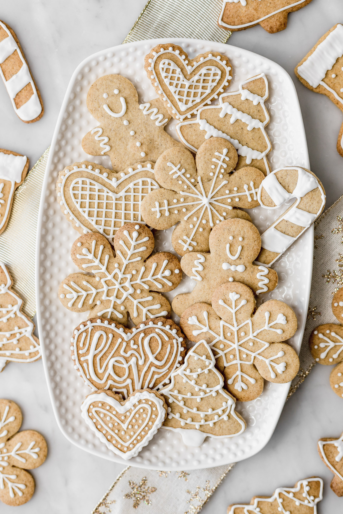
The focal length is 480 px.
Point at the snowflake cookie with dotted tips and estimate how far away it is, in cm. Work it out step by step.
Pixel: (199, 193)
Opposite edges: (152, 226), (249, 166)
Size in the image = √((249 − 152)² + (226 − 166)²) = 114 px
Actual size ≈ 9.1 cm
Distance = focal length × actual size ÷ size in the image = 480 × 9.1 ÷ 114 = 38.3 cm
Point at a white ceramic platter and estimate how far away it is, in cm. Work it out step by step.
Pixel: (63, 239)
Opposite edges: (147, 467), (178, 38)
Size in the image = √((178 − 147)² + (467 − 38)²) = 430 px
Actual size ≈ 36.0 cm
Distance = focal length × actual size ÷ size in the image = 480 × 36.0 ÷ 430 = 40.2 cm
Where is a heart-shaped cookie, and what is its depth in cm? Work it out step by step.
Pixel: (186, 77)
Opposite edges: (145, 70), (227, 85)
Size in the image = √((227 − 145)² + (85 − 70)²) = 83 px
Actual size ≈ 6.7 cm
Distance = focal length × actual size ÷ size in the image = 480 × 6.7 ÷ 83 = 38.7 cm
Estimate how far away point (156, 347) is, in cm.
39.0
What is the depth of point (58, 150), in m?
0.401
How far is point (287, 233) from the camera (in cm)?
38.1
